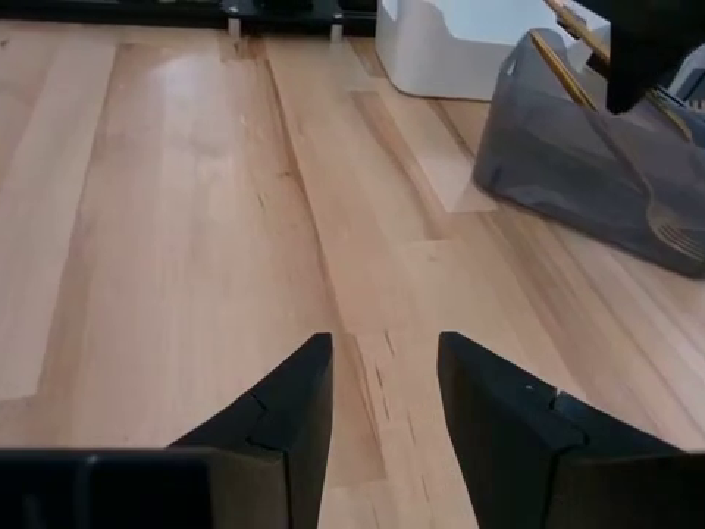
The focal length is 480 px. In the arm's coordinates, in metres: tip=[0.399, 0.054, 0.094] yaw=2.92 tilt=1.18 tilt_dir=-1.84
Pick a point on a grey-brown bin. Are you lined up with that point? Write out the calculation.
Grey-brown bin: at (616, 155)
Going straight down, the gripper lands at: (341, 514)
Offset right in the image ≈ 0.155 m
Offset up in the image ≈ 0.186 m
Image right, in the arm's axes = (cos(yaw), sin(yaw)) = (cos(2.92), sin(2.92)) = (-0.976, 0.220)
Image up, in the arm's axes = (-sin(yaw), cos(yaw)) = (-0.220, -0.976)
Move = offset right · image right + offset up · image up = 0.155 · (-0.976, 0.220) + 0.186 · (-0.220, -0.976) = (-0.192, -0.147) m
Goal = tip + move = (0.399, 0.054) + (-0.192, -0.147) = (0.207, -0.093) m
Distance to move = √((-0.192)² + (-0.147)²) = 0.242 m
Lined up (within 0.02 m)? 0.242 ≥ 0.02, so no
